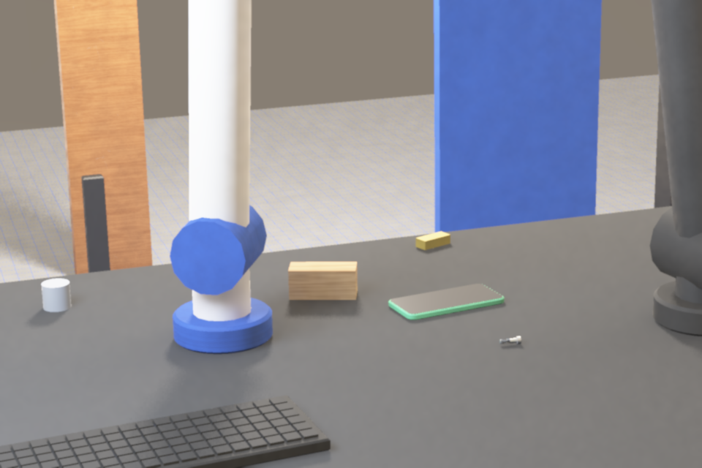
Q: Work out how far the block at (x=433, y=240) is from the camera's viewpoint. Roughly is fine. Reply in plain English.
A: Along the camera's viewing axis, the block at (x=433, y=240) is 2.3 metres out.
Q: What's the z-distance of the keyboard at (x=181, y=440) from the camera? Roughly is fine. Reply in plain English.
A: From the viewpoint of this photo, the keyboard at (x=181, y=440) is 1.6 metres away.
Q: Give me the range from the camera to the phone at (x=445, y=301). Roughly is fine. Reply in plain English.
A: The phone at (x=445, y=301) sits 2.0 metres from the camera.
Q: depth check: the spot at pixel (x=186, y=436) beyond the spot at pixel (x=619, y=243)?
A: No
Q: What depth would a depth sensor at the camera report for the spot at pixel (x=243, y=371)? Roughly is fine. Reply in plain English.
A: The camera's distance to the spot at pixel (x=243, y=371) comes out to 1.8 metres.
Q: Depth estimate for the spot at pixel (x=231, y=277), please. Roughly is fine. Reply in plain English.
A: Measured from the camera, the spot at pixel (x=231, y=277) is 1.9 metres away.
Q: Report the point-to-point distance between the spot at pixel (x=243, y=371) and the block at (x=433, y=240). Roughly is fine. Reply in plain English.
A: The direct distance between the spot at pixel (x=243, y=371) and the block at (x=433, y=240) works out to 0.5 metres.
